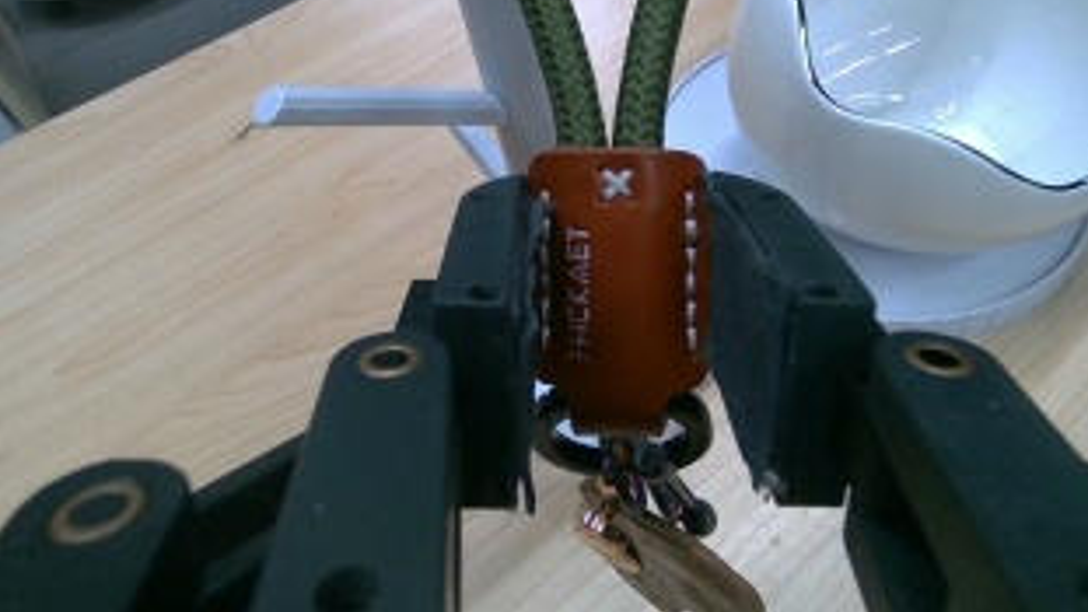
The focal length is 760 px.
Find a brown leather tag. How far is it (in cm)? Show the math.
Pixel: (617, 285)
Endpoints: (619, 148), (619, 435)
Span in the image = 435 - 148 = 287 px
True span: about 3.6 cm
Depth = focal length * true span / span in the image = 760 * 3.6 / 287 = 9.5 cm
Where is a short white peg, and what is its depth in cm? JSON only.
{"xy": [379, 103], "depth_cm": 13.6}
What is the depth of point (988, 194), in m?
0.209
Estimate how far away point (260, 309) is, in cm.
31.1
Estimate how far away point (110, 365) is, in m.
0.303
